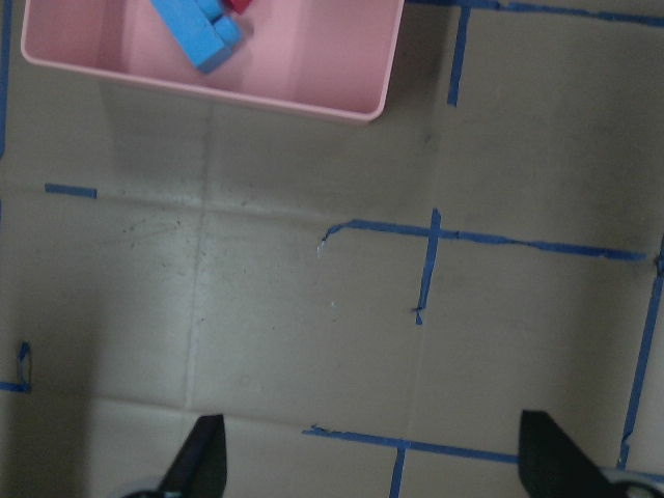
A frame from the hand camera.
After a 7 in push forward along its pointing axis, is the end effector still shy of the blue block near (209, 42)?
Yes.

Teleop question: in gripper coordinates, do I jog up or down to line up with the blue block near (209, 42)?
up

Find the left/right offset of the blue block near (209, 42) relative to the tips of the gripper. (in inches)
left: 5.3

